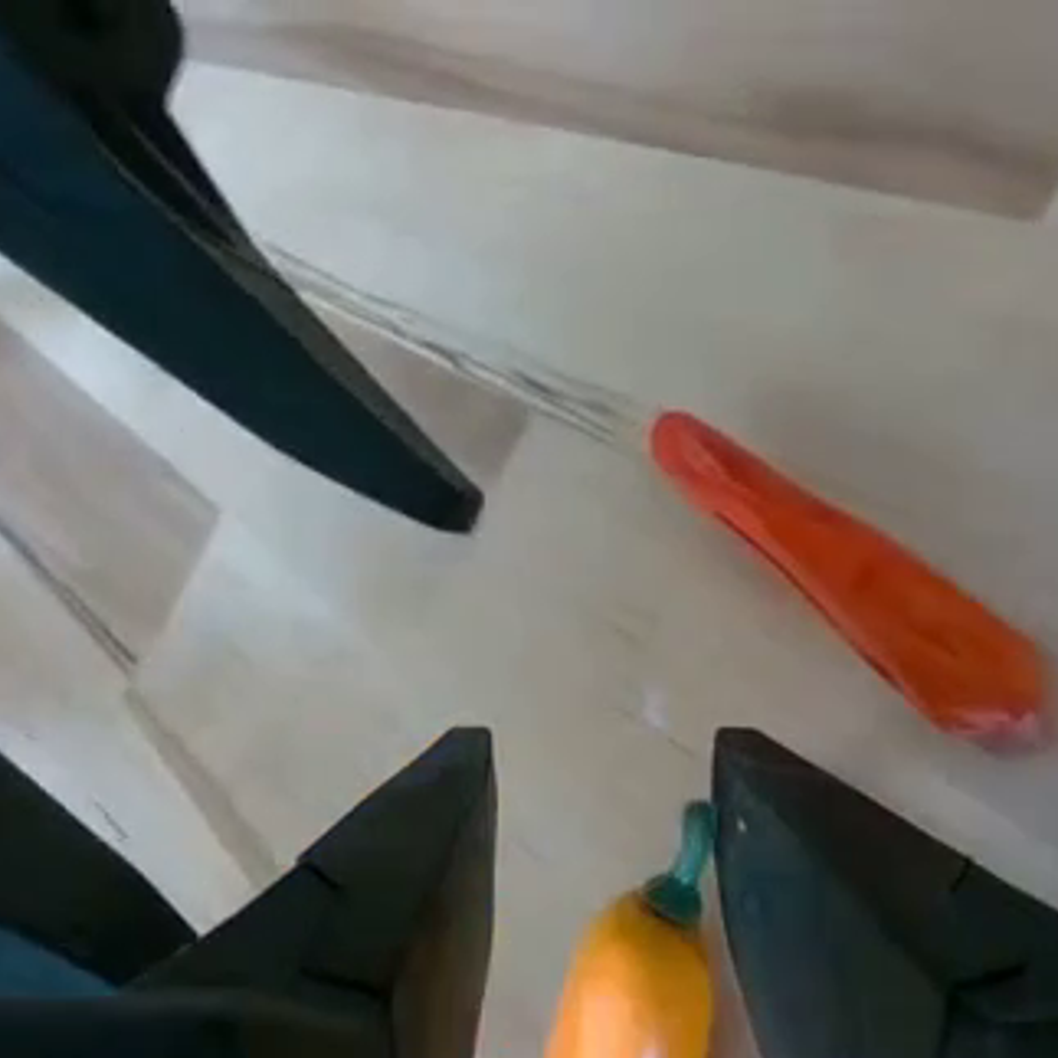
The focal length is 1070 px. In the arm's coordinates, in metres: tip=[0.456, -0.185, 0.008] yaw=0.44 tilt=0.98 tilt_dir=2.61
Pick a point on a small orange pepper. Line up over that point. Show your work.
Small orange pepper: pixel (630, 1023)
Spot straight below the gripper: (689, 806)
Offset right in the picture ≈ -0.004 m
Offset up in the picture ≈ -0.023 m
Picture right, in the arm's axes = (cos(yaw), sin(yaw)) = (cos(0.44), sin(0.44)) = (0.905, 0.426)
Picture up, in the arm's axes = (-sin(yaw), cos(yaw)) = (-0.426, 0.905)
Move = offset right · picture right + offset up · picture up = -0.004 · (0.905, 0.426) + (-0.023) · (-0.426, 0.905) = (0.006, -0.023) m
Target = tip + move = (0.456, -0.185) + (0.006, -0.023) = (0.462, -0.208) m
Length of the move = √(0.006² + (-0.023)²) = 0.024 m
Already lined up (within 0.02 m)? 0.024 ≥ 0.02, so no
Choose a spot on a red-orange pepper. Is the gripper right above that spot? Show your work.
Red-orange pepper: pixel (856, 587)
Spot straight below the gripper: (689, 806)
Offset right in the picture ≈ 0.026 m
Offset up in the picture ≈ 0.017 m
Picture right, in the arm's axes = (cos(yaw), sin(yaw)) = (cos(0.44), sin(0.44)) = (0.905, 0.426)
Picture up, in the arm's axes = (-sin(yaw), cos(yaw)) = (-0.426, 0.905)
Move = offset right · picture right + offset up · picture up = 0.026 · (0.905, 0.426) + 0.017 · (-0.426, 0.905) = (0.016, 0.026) m
Target = tip + move = (0.456, -0.185) + (0.016, 0.026) = (0.472, -0.159) m
Length of the move = √(0.016² + 0.026²) = 0.031 m
Lined up (within 0.02 m)? 0.031 ≥ 0.02, so no
